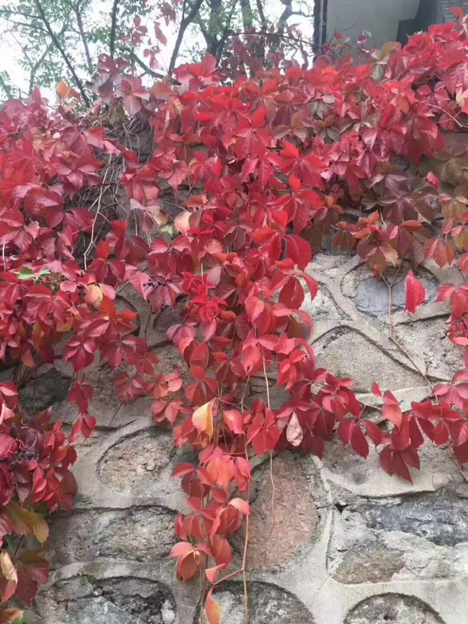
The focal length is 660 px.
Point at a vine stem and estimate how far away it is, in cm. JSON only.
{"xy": [271, 454], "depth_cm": 123.9}
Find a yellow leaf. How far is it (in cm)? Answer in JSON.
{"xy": [28, 522], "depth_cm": 122.0}
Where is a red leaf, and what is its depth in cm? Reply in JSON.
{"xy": [413, 292], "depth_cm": 128.2}
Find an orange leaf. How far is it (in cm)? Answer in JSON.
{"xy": [204, 419], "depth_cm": 116.1}
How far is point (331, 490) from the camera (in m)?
1.215
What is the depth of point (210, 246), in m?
1.334
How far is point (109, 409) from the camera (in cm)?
135.1
